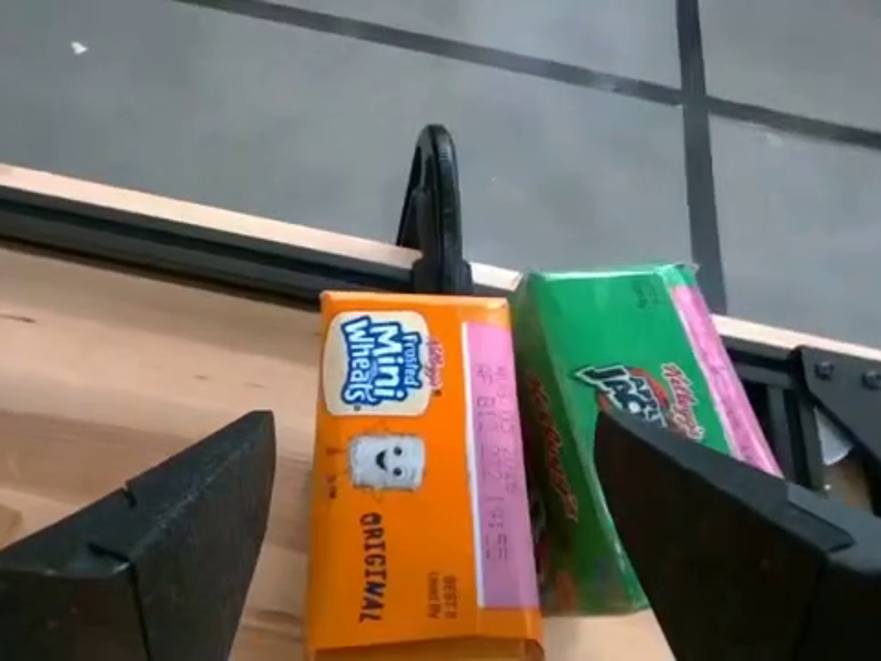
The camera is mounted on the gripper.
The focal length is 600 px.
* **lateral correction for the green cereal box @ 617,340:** right
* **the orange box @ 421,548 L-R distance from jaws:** left 4 millimetres
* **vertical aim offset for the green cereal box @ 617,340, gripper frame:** up 7 millimetres
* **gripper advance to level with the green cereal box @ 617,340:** 27 millimetres
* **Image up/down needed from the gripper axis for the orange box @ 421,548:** down
